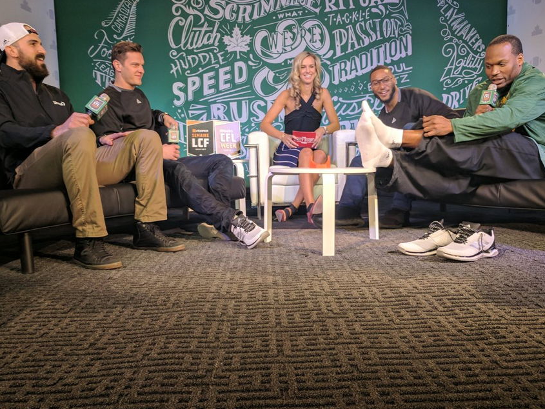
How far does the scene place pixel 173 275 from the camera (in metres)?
1.64

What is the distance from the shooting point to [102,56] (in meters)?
4.39

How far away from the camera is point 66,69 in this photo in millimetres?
4422

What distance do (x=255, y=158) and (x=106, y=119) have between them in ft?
3.64

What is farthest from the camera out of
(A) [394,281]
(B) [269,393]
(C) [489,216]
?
(C) [489,216]

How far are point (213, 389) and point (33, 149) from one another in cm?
167

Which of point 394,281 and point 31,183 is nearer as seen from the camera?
point 394,281

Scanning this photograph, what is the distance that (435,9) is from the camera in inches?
170

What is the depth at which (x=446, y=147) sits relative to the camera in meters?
2.16

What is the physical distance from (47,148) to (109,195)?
0.34 meters

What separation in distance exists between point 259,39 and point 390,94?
5.86 ft

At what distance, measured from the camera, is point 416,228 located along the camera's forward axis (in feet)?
8.73

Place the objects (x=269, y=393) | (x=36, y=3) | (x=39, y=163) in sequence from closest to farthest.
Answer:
1. (x=269, y=393)
2. (x=39, y=163)
3. (x=36, y=3)

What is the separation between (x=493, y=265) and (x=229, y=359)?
118cm

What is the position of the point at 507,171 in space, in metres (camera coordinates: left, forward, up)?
(-1.17, 2.22, 0.16)

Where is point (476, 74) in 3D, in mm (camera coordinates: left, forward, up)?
(-1966, 4329, 1252)

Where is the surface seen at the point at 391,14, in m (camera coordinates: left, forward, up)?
(-1.14, 4.31, 1.81)

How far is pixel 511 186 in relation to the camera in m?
2.21

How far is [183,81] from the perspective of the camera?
4411mm

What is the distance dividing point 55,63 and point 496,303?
4416mm

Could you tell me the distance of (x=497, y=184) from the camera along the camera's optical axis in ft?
7.48

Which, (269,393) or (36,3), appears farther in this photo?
(36,3)

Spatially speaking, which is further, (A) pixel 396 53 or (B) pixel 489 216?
(A) pixel 396 53
